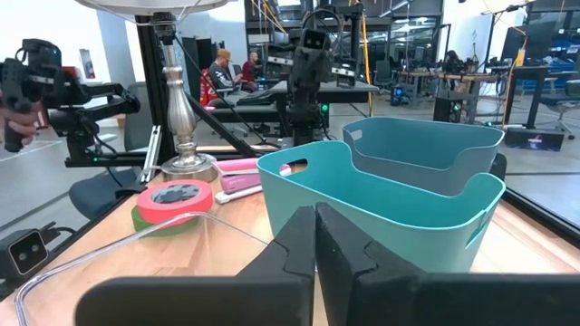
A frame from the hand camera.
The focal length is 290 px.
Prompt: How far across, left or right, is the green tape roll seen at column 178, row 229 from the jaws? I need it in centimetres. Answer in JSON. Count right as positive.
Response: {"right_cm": -18.3}

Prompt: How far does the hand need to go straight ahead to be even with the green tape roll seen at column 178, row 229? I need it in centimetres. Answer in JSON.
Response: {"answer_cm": 29.9}

